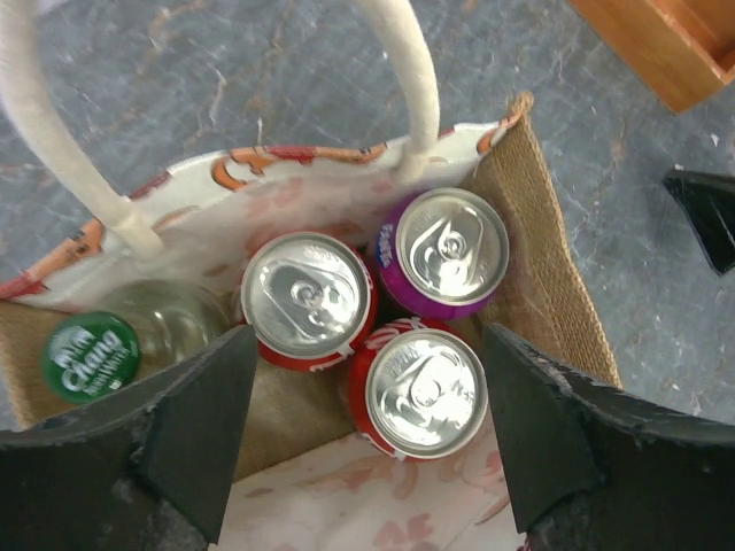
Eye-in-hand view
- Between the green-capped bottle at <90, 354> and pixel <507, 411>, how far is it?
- 116 mm
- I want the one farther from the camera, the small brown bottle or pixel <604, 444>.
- not in view
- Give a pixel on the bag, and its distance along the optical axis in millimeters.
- <551, 276>, 187 mm
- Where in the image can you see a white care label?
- no white care label visible
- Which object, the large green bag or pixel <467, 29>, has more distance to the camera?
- not in the image
